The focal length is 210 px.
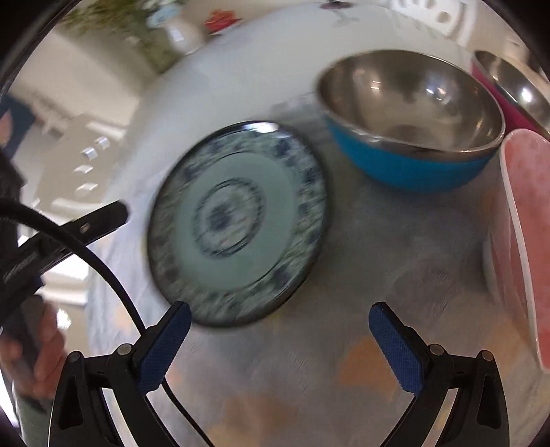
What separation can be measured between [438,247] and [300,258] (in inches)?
3.56

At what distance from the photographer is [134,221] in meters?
0.214

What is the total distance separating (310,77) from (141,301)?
0.305 m

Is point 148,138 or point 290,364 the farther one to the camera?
point 148,138

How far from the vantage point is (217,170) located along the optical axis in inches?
6.88

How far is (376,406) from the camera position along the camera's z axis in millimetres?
93

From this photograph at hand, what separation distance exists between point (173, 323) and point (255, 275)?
2.68 inches

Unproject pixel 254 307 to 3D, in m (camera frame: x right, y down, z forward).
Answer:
(-0.015, 0.042, 0.135)

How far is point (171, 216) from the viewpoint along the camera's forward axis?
18.1cm

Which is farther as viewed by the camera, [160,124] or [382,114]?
[160,124]

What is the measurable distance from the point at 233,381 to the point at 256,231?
0.368ft

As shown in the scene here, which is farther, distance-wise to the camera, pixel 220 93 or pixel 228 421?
pixel 220 93

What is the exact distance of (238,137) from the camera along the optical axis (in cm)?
17.3

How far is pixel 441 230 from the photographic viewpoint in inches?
4.10

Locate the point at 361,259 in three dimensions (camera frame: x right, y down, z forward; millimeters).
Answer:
(51, 10, 120)

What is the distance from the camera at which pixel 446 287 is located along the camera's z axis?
0.316 ft

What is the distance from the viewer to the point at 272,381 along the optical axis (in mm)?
121

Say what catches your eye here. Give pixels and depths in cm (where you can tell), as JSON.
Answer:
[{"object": "blue-and-white patterned plate", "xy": [237, 220], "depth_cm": 15.6}, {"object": "tilted pink bowl", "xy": [526, 240]}, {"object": "red steel-lined bowl", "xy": [508, 79]}]
